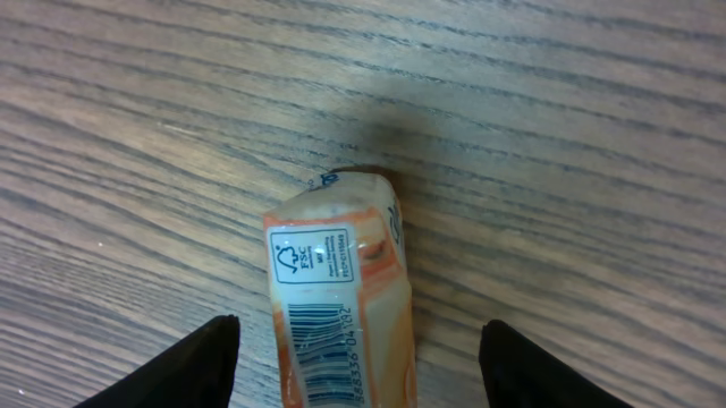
Per the wrist feed, pointing the jaws at the snack packet needs a move up.
Relative to the camera, the snack packet sits at a depth of 7.0 cm.
Measured left/right from the fingertips, the snack packet sits 0.5 cm to the left.
